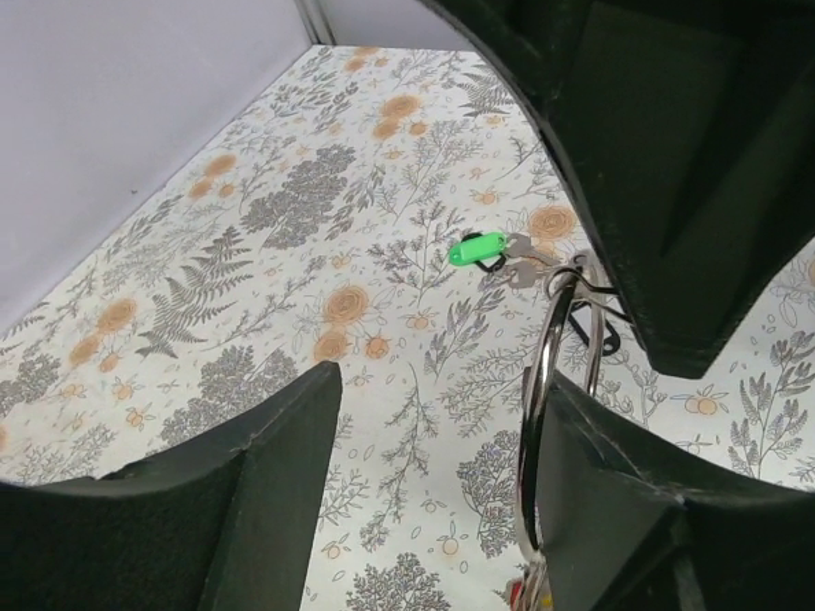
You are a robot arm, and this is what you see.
(1) How far apart sideways are the gripper tips and the green-tagged key, and in what direction, in centimetres? Digits only. Count right as positive.
Solution: 3.8
(2) In gripper-forward terms, how far away is the green-tagged key from the tips, in centimetres? Digits only.
Solution: 23.5
